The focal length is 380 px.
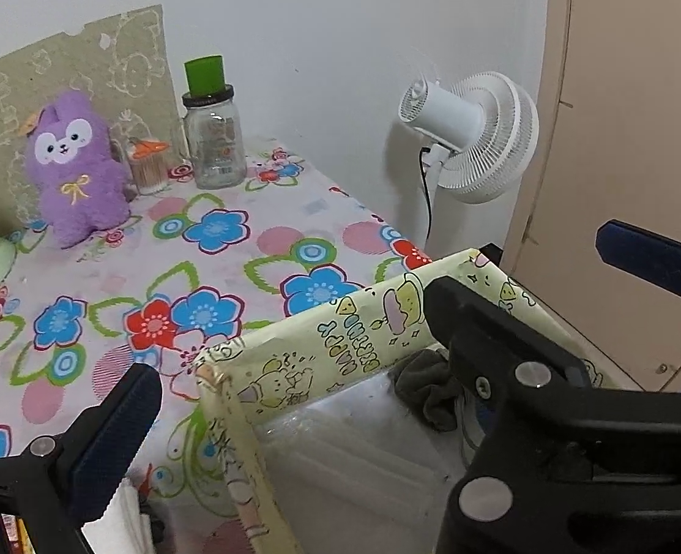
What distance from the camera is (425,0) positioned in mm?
639

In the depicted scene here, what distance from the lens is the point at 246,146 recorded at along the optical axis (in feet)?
2.05

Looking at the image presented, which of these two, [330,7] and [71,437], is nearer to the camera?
[71,437]

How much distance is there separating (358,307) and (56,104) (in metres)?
0.53

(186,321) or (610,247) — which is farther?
(186,321)

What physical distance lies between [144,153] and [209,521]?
0.45 m

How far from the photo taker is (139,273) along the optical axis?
37.8 centimetres

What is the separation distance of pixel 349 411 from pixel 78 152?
17.98 inches

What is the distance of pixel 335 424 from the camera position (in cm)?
24.3

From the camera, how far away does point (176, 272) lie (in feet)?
1.24

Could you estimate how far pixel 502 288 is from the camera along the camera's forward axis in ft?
0.75

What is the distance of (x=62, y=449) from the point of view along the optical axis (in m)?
0.06

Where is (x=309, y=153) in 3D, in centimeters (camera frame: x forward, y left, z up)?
(72.6, 6.1, 24.7)

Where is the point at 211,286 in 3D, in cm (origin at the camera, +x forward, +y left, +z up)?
(36.3, 12.9, -1.1)

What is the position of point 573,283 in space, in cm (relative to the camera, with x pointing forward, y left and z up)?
(114.7, -82.1, -3.3)

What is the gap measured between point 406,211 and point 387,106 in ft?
1.03

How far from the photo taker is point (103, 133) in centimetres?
42.0

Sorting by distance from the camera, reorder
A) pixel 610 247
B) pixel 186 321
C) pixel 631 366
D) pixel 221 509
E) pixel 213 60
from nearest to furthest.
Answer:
pixel 610 247, pixel 221 509, pixel 186 321, pixel 213 60, pixel 631 366

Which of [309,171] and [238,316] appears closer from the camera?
[238,316]

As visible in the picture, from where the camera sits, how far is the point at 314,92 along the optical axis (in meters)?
0.65

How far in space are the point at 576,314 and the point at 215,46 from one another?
135.6 cm

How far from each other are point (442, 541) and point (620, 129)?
114.4 cm

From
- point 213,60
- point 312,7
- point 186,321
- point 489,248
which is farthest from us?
point 489,248
